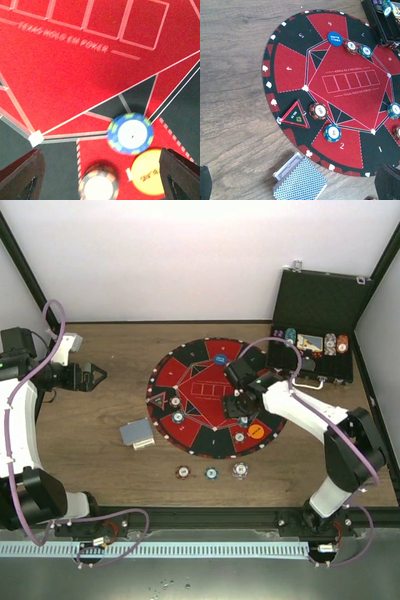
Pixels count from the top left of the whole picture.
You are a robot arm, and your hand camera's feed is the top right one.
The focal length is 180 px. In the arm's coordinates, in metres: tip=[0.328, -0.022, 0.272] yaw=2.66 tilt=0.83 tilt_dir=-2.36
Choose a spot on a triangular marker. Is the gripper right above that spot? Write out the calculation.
Triangular marker: pixel (297, 115)
Spot straight below the gripper: (249, 176)
Gap right in the image ~ 0.093 m
Gap up in the image ~ 0.126 m
Image right, in the arm's axes = (cos(yaw), sin(yaw)) = (cos(2.66), sin(2.66)) = (-0.886, 0.463)
Image up, in the arm's axes = (-sin(yaw), cos(yaw)) = (-0.463, -0.886)
Move = gap right * image right + gap up * image up = 0.093 * (-0.886, 0.463) + 0.126 * (-0.463, -0.886) = (-0.141, -0.069) m
New position = tip + move = (0.328, -0.022) + (-0.141, -0.069) = (0.187, -0.091) m
Distance to move = sqrt((-0.141)**2 + (-0.069)**2) = 0.157 m
Lined up (within 0.02 m)? 0.157 >= 0.02, so no
